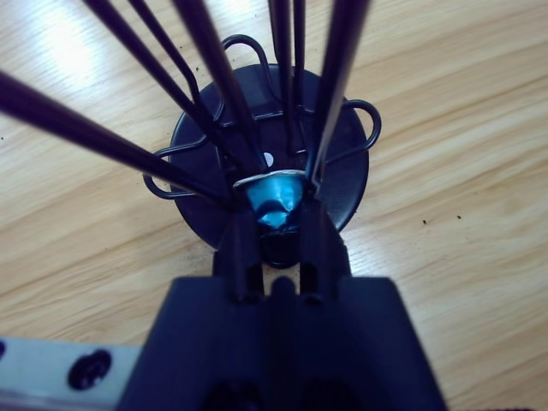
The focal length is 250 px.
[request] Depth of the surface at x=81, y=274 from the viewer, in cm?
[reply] Depth: 14.9cm.
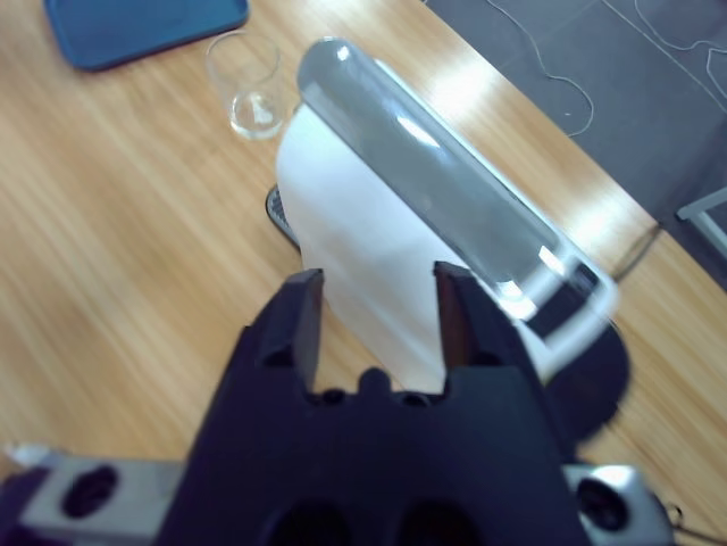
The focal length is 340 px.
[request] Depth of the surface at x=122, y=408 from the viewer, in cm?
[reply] Depth: 31.4cm.
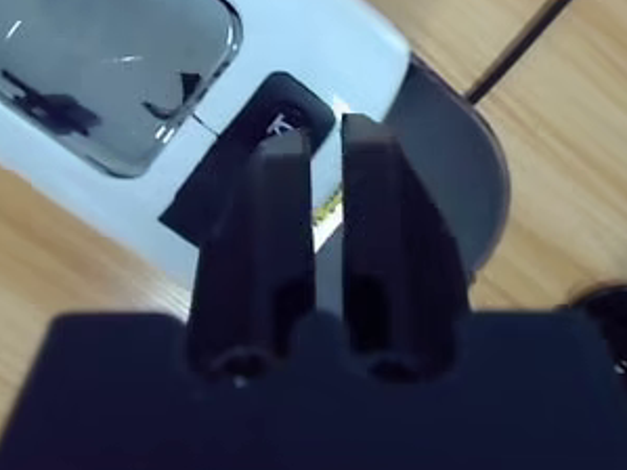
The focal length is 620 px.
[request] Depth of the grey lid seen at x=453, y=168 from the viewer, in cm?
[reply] Depth: 20.9cm.
